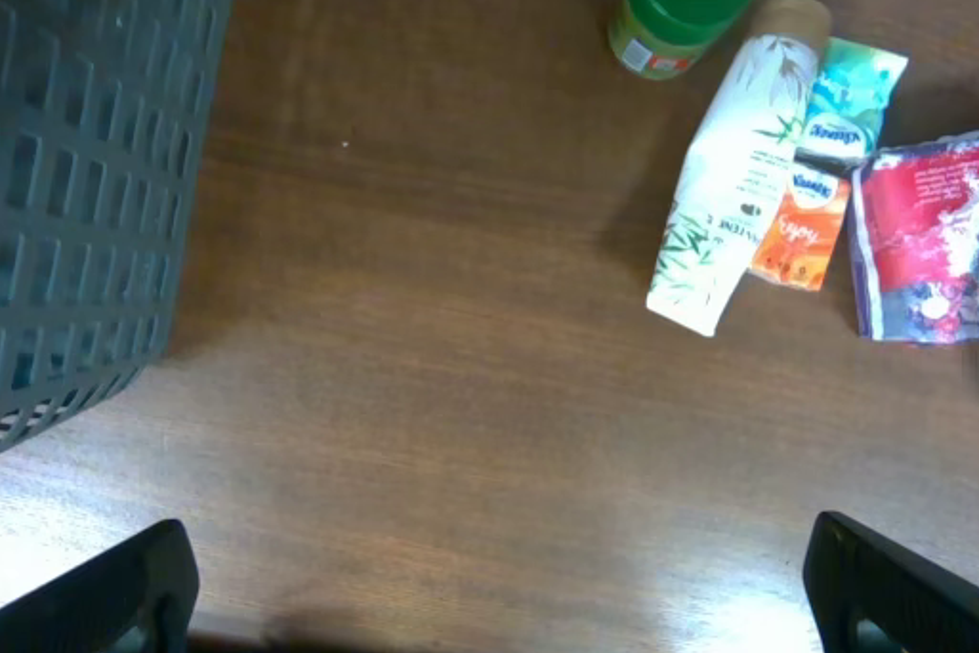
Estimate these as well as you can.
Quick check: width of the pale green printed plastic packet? My estimate is 0.047 m.
